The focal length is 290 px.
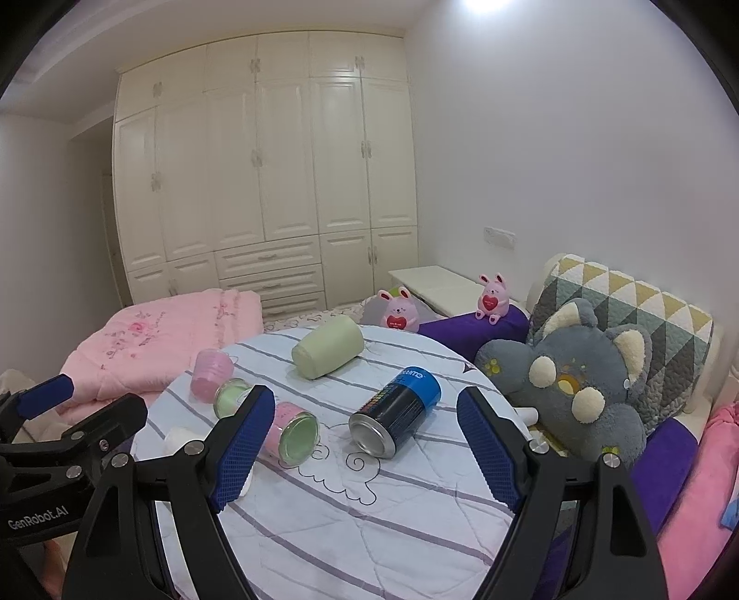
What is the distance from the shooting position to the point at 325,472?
0.277 metres

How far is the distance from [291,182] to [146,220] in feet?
3.778

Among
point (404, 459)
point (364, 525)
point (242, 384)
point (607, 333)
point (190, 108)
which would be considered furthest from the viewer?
point (190, 108)

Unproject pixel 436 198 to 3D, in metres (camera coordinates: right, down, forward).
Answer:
(0.500, -0.821, 1.828)

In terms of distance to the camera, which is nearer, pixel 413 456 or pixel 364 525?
pixel 364 525

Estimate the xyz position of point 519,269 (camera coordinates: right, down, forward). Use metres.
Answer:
(0.758, -0.231, 1.238)

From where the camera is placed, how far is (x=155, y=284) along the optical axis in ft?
5.721

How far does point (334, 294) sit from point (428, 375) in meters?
1.902

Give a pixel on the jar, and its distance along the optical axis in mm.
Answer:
(296, 432), 277 mm

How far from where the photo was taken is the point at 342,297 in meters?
2.227

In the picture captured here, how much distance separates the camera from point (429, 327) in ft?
2.879

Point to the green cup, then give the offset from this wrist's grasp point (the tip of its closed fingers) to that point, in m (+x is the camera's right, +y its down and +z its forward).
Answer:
(328, 346), offset (-0.057, 0.011, 0.310)

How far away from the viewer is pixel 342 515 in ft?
0.737

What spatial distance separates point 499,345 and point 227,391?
2.516 ft

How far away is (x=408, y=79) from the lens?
66.26 inches

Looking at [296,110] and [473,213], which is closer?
[473,213]

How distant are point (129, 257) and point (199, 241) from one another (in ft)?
2.097

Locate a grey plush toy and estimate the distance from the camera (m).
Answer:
[568,383], 0.595 m

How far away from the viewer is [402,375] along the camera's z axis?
13.49 inches

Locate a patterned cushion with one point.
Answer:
(647, 314)

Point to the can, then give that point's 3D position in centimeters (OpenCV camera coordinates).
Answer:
(395, 418), at (3.2, 10.6, 28.3)

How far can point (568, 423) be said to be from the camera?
1.830ft
